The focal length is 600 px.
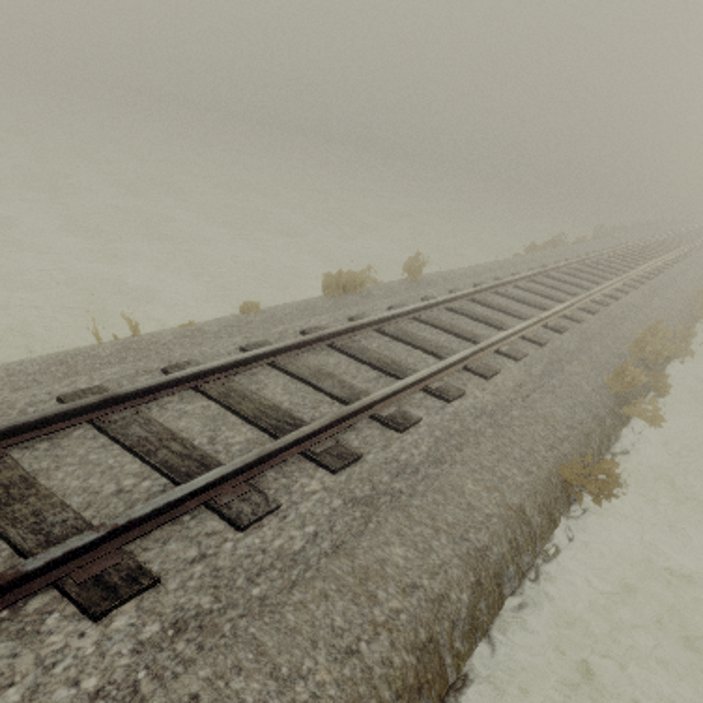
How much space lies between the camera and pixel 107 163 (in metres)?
26.2

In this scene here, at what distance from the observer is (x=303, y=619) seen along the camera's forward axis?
4143mm

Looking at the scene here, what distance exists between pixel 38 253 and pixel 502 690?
13146 millimetres

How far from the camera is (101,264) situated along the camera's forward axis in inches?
549

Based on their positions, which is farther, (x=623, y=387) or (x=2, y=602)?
(x=623, y=387)

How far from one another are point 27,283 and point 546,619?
11.0 m

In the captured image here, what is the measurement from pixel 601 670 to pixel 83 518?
5343 millimetres

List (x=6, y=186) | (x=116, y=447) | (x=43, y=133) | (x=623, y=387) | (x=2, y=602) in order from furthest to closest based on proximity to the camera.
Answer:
1. (x=43, y=133)
2. (x=6, y=186)
3. (x=623, y=387)
4. (x=116, y=447)
5. (x=2, y=602)

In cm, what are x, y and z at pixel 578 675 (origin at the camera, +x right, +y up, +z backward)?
(221, -323, -605)

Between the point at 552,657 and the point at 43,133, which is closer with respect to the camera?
the point at 552,657

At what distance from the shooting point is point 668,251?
32.4 meters

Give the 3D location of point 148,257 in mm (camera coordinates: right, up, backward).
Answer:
(-5374, 2467, -15440)

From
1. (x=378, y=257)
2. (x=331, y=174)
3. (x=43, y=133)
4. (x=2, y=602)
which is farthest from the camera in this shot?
(x=331, y=174)

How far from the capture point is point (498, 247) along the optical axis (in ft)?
99.4

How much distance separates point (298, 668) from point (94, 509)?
196 centimetres

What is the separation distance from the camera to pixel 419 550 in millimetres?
5303

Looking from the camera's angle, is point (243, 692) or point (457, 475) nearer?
point (243, 692)

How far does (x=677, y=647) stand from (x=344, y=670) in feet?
15.8

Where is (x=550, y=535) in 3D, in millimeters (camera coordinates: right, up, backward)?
(2261, -2170, -7232)

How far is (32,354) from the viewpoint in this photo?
351 inches

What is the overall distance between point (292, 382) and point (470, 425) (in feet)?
7.61
